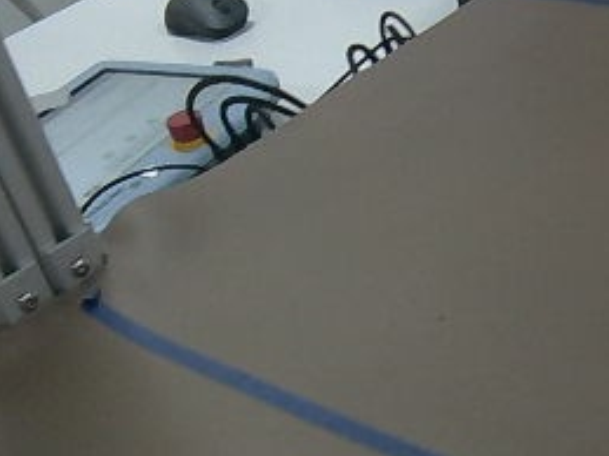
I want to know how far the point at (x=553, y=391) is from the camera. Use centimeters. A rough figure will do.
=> 37 cm
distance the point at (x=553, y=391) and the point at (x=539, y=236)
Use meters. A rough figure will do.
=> 0.09 m
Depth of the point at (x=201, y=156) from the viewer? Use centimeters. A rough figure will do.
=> 82 cm
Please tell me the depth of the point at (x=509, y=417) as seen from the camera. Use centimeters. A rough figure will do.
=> 37 cm
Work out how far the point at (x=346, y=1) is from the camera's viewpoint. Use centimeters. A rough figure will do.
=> 99 cm
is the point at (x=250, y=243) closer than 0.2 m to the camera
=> no
